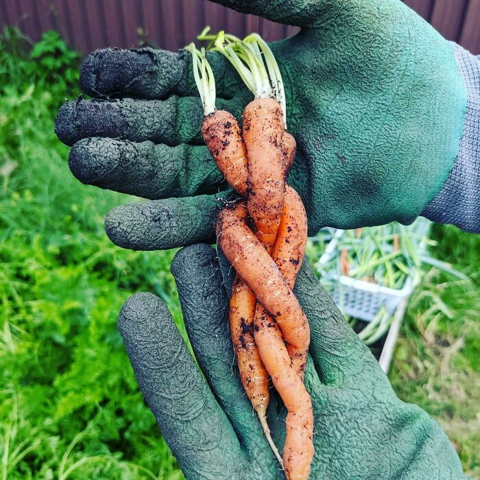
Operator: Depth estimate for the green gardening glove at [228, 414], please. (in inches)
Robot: 11.1
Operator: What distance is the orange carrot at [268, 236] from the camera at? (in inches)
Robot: 11.4
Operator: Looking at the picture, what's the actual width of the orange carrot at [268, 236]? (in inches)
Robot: 1.4
